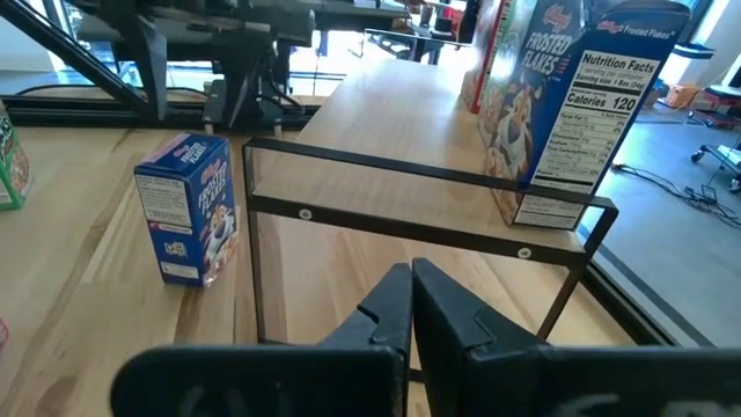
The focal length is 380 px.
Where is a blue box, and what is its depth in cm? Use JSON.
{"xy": [183, 175], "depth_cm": 27.6}
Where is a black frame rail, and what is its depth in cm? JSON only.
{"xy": [387, 226], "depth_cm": 21.8}
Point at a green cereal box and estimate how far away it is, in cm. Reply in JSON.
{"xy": [16, 178], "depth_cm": 40.0}
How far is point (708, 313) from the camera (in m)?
1.637
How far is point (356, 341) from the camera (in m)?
0.061
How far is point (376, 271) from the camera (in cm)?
39.0
